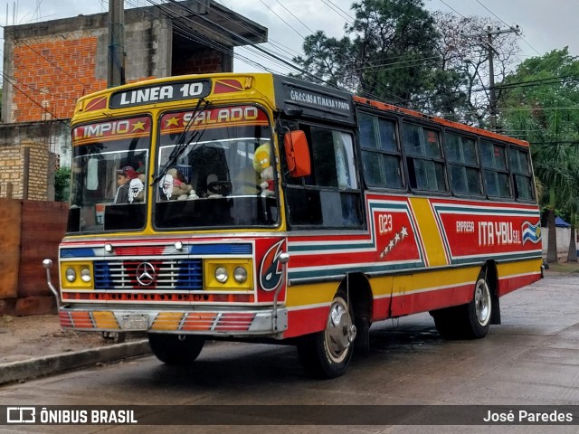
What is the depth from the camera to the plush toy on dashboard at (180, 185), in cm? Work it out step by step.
Edges: (175, 168), (175, 199)
True span across the line of sight: about 30.2 cm
Span in pixels = 199 - 168 = 31 px
Focal length: about 770 px
Depth = focal length * true span / span in pixels = 770 * 30.2 / 31 = 750.1 cm
